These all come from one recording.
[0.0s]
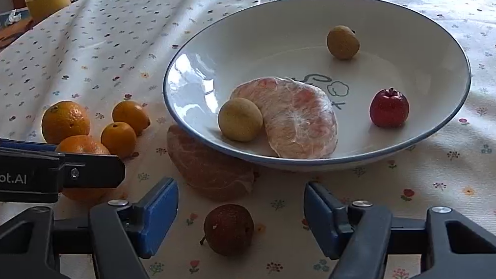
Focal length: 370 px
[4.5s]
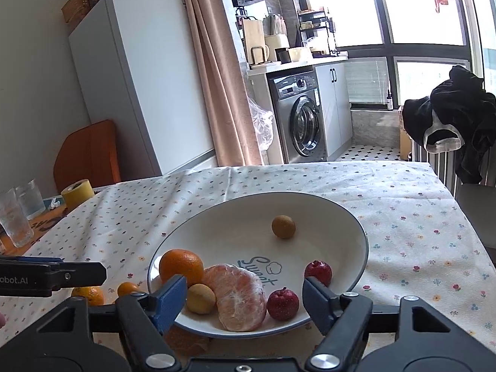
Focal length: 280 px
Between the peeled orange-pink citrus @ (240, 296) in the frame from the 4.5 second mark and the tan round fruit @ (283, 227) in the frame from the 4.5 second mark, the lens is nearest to the peeled orange-pink citrus.
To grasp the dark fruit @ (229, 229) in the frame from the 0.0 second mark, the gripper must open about 24 millimetres.
